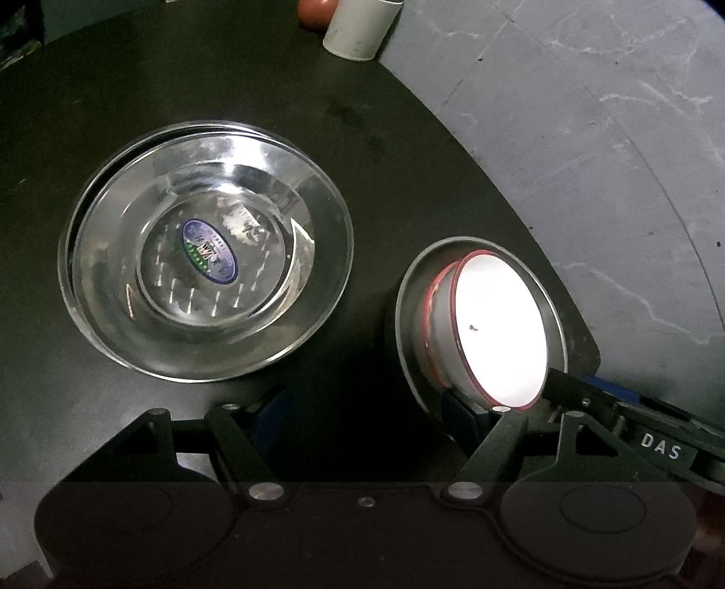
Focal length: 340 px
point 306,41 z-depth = 30.0 centimetres
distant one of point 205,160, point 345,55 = Point 345,55
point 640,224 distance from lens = 22.4 centimetres
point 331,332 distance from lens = 20.1 centimetres
